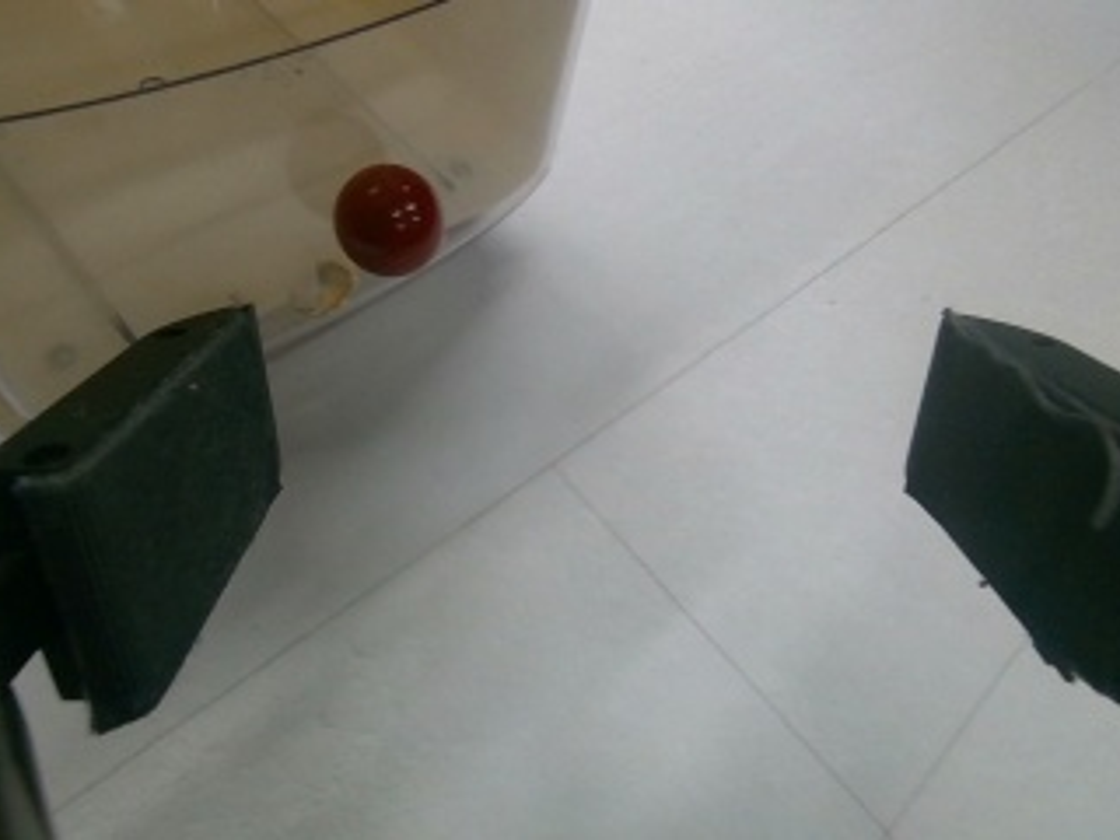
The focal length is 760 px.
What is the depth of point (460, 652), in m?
0.14
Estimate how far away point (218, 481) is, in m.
0.08
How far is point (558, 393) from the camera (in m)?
0.17
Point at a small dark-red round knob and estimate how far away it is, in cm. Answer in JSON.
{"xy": [390, 218], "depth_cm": 11.7}
